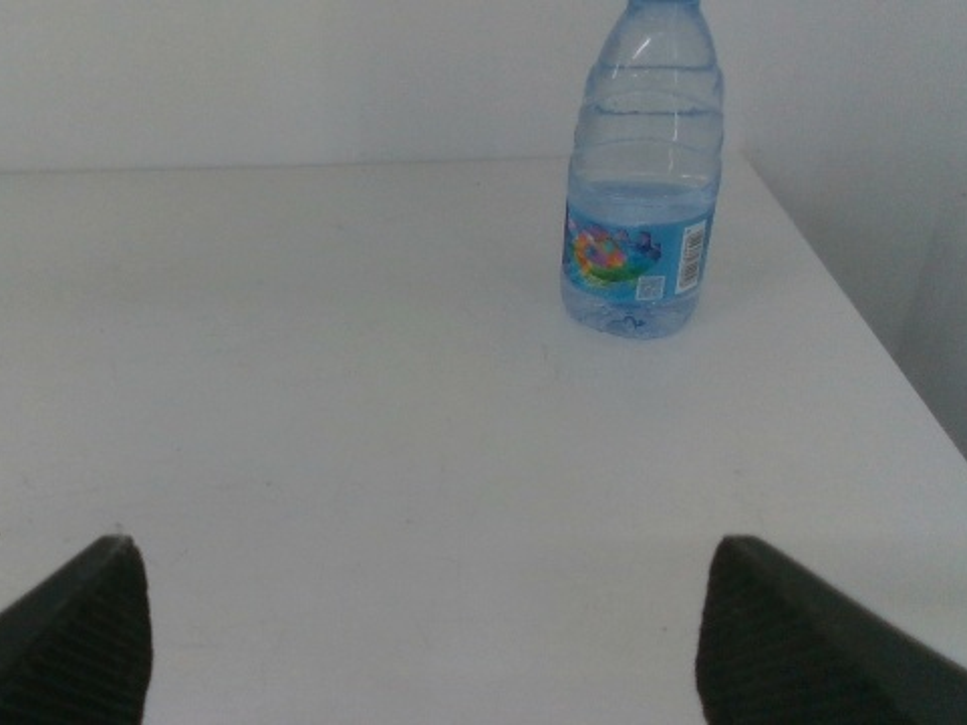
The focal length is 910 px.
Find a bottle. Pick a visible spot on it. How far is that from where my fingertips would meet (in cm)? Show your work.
Where the fingertips would meet: pixel (427, 603), depth: about 11.9 cm
Bottle: pixel (647, 137), depth: about 38.5 cm
Forward = object depth - fingertip depth = 38.5 - 11.9 = 26.6 cm
Right of the fingertips: about 10.8 cm
Down from the fingertips: about -12.6 cm
Distance = sqrt(forward^2 + right^2 + down^2) = sqrt(26.6^2 + 10.8^2 + (-12.6)^2) = 31.4 cm
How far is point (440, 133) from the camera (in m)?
0.61
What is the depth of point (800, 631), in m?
0.09
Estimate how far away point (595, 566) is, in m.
0.32
